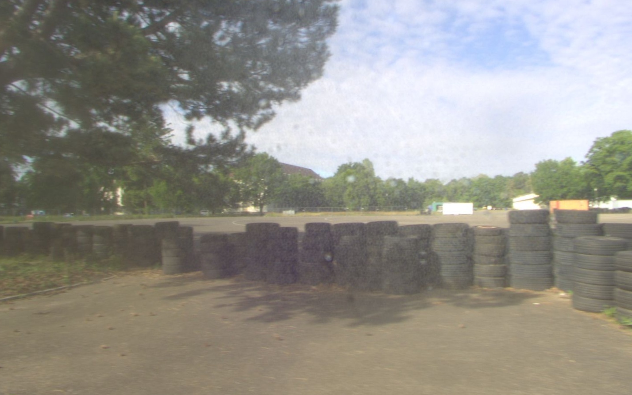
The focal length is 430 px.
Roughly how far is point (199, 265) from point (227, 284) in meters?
2.71

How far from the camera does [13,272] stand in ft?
27.6

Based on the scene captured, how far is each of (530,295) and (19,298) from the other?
8.50 m

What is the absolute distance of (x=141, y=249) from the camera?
36.8 ft

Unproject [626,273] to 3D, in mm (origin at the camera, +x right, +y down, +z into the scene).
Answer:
(3596, 843, 5031)

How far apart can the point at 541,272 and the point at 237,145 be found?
9.51m

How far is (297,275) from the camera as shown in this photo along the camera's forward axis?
8710mm

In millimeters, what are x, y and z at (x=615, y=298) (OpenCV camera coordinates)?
(3826, 1239, 5517)

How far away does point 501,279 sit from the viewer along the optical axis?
24.4 ft

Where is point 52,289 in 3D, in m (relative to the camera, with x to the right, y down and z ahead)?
(-4.86, 1.64, 7.95)

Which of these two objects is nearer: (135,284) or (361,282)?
(361,282)

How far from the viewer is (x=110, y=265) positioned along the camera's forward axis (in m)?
10.8

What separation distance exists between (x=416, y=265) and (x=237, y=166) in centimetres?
688

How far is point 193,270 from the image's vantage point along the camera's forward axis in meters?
10.3

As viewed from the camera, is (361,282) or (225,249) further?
(225,249)

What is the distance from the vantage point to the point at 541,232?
7126mm

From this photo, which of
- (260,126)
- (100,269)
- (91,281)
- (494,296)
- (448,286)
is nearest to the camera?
(494,296)

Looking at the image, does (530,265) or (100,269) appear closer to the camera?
(530,265)

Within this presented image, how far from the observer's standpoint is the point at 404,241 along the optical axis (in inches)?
279

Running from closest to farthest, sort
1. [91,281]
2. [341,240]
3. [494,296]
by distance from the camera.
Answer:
[494,296] < [341,240] < [91,281]

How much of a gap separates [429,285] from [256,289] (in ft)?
10.3

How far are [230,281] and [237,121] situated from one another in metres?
3.80

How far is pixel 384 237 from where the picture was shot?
26.4 feet
